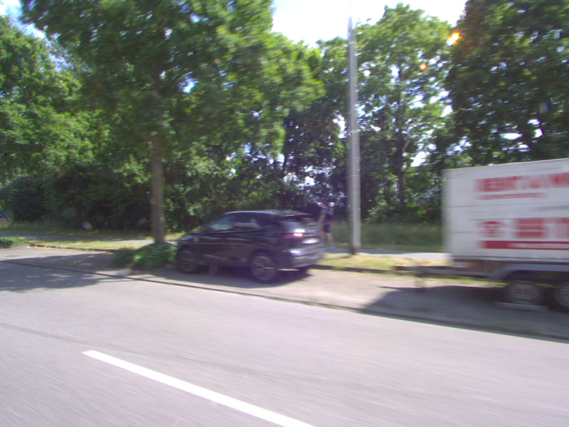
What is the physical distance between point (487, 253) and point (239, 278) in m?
5.82

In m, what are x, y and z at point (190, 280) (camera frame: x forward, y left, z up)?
(9.40, 2.34, -1.61)

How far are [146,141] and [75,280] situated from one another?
19.9 feet

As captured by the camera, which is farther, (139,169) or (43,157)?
(139,169)

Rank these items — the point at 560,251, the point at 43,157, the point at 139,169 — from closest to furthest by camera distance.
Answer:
the point at 560,251 → the point at 43,157 → the point at 139,169

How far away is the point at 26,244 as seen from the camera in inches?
789

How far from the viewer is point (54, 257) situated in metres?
15.2

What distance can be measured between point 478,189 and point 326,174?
82.1 feet

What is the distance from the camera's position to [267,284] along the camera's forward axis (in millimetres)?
8528

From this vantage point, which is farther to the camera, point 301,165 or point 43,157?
point 301,165

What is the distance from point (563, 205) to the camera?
5400 millimetres

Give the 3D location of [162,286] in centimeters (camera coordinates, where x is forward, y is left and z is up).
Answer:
(883, 285, -165)

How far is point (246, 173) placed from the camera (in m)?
33.2

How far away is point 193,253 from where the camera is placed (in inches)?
393

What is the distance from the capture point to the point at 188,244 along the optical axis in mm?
10041

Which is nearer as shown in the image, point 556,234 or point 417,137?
point 556,234

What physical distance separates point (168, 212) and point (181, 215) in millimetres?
993

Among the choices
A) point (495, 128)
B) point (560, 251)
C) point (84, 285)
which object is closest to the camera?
point (560, 251)

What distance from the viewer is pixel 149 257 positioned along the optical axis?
11224mm

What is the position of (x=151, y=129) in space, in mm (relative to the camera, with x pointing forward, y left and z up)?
(11790, 4119, 2519)

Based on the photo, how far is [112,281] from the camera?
9.78 metres

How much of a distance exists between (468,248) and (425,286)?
1714mm

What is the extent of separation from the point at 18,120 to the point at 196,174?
9.53 meters
